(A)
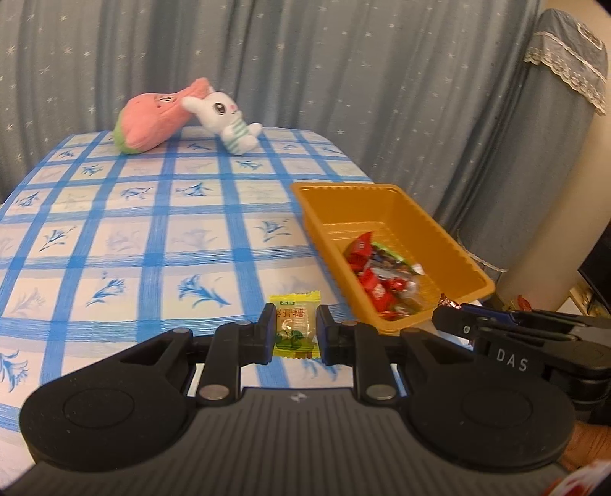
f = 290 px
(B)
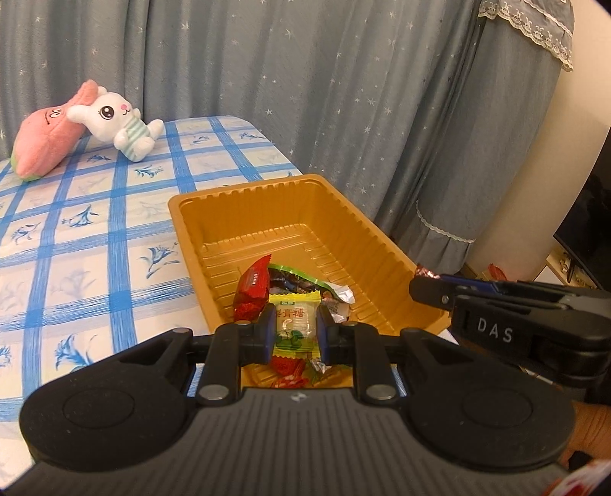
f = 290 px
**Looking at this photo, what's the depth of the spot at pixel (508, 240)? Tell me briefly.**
About 115.9 centimetres.

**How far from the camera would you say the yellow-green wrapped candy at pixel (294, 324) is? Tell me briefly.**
That's 13.7 centimetres.

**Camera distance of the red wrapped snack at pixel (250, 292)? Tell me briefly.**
Around 24.1 centimetres.

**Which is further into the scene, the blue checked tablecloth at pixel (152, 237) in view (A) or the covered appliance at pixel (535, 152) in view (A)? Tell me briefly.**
That's the covered appliance.

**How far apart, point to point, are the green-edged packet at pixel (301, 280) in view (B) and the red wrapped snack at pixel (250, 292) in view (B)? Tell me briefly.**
That's roughly 6.4 centimetres.

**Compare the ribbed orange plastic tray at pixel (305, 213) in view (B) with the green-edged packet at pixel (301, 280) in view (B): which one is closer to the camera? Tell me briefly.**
Pretty sure it's the green-edged packet.

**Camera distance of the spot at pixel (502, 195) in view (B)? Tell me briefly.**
I'd say 99.9 centimetres.

